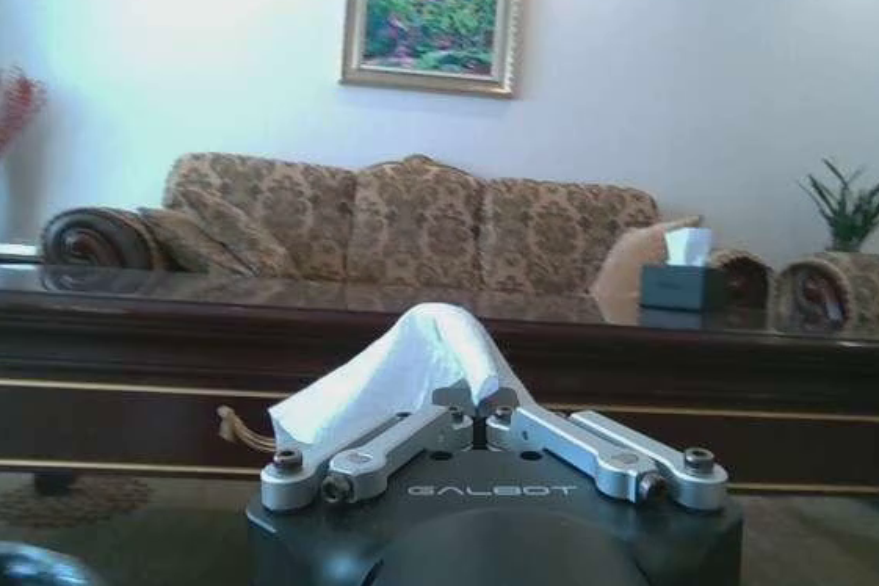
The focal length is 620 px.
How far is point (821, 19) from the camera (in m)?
2.941
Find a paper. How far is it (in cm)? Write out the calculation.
Pixel: (690, 245)
Endpoints: (668, 246), (710, 246)
Apparent size = 710 - 668 = 42 px
Actual size ≈ 7.7 cm
Distance = focal length × actual size / apparent size = 620 × 7.7 / 42 = 113.7 cm
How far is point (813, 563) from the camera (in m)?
1.235
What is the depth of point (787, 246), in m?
2.881
